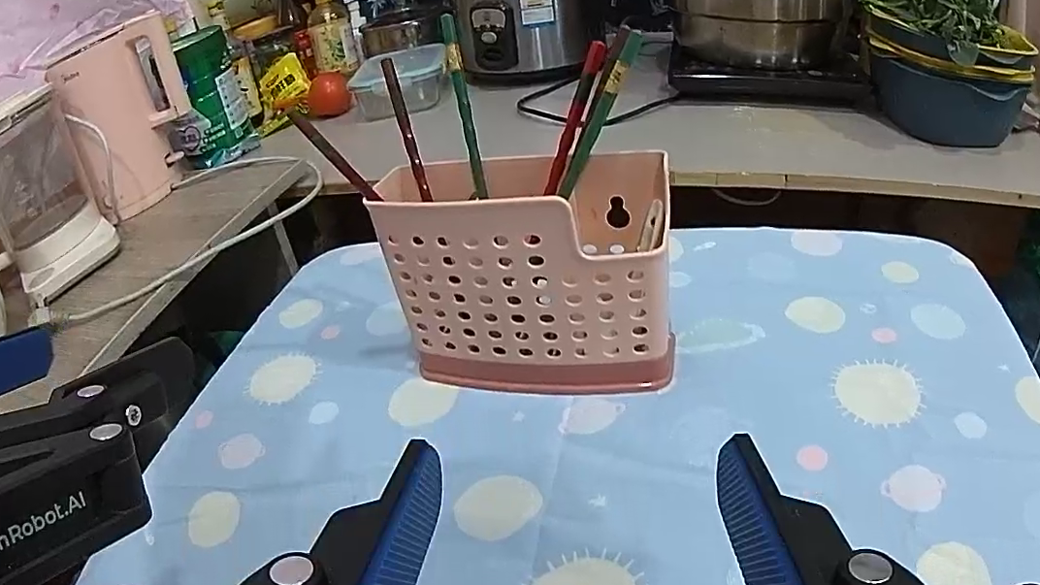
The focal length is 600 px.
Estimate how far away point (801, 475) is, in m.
0.323
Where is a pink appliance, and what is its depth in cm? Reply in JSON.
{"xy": [119, 87], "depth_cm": 55.4}
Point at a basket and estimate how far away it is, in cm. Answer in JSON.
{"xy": [524, 288], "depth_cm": 36.4}
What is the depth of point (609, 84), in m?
0.321
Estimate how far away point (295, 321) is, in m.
0.516
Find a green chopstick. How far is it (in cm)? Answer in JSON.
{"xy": [459, 87], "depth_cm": 36.8}
